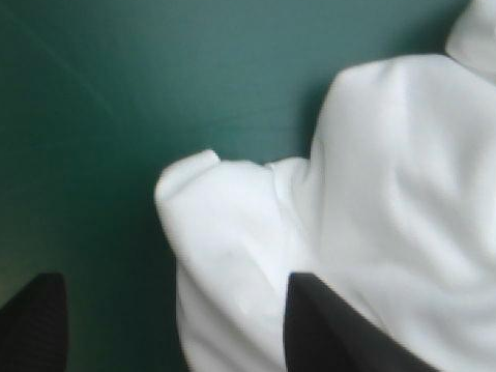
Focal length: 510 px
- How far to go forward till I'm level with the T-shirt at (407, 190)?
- 1.8 inches.
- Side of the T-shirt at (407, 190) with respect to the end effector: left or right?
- Right.
